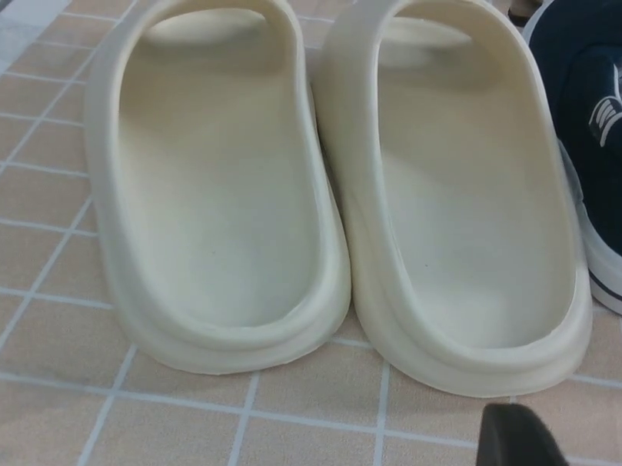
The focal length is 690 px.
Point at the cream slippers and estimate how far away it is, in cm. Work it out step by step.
Location: (337, 191)
Endpoints: (94, 198), (570, 198)
Size in the image = 570 - 94 = 476 px
Actual size ≈ 21.4 cm
Depth = focal length * actual size / size in the image = 690 * 21.4 / 476 = 31.0 cm
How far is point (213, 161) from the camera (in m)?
0.350
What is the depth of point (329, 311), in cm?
28.6
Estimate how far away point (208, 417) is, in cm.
26.7
